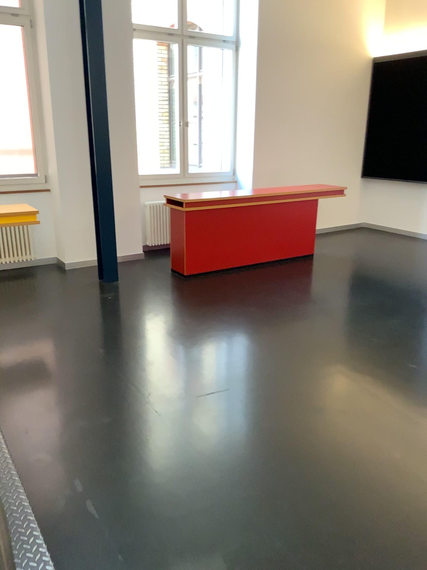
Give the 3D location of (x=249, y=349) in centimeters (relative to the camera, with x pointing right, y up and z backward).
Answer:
(28, -54, -359)

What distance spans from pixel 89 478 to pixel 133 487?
0.73 feet

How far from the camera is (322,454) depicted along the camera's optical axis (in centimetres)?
242

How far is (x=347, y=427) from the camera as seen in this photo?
2637mm

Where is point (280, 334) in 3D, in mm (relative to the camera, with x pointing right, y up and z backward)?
(554, -452, -3873)

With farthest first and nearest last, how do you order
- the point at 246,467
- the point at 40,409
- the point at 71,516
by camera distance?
the point at 40,409, the point at 246,467, the point at 71,516

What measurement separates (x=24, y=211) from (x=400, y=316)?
3.53 metres

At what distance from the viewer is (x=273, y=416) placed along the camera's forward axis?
2.74m

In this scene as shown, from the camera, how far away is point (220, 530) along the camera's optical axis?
1.95 meters

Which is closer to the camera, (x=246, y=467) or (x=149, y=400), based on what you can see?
(x=246, y=467)

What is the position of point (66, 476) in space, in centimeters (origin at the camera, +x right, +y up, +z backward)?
(-69, -93, -222)

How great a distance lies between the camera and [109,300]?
15.0 feet

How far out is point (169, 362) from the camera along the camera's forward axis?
337cm

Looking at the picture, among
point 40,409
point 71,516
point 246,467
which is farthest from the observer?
point 40,409

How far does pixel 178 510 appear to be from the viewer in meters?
2.05

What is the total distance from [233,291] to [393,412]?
2.36 m

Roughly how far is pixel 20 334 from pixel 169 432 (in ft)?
6.06

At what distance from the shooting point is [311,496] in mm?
2131

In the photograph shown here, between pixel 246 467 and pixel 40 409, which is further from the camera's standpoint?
pixel 40 409

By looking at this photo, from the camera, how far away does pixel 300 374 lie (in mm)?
3227

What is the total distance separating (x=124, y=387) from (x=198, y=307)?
154cm

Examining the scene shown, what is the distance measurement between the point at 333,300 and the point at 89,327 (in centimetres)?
232
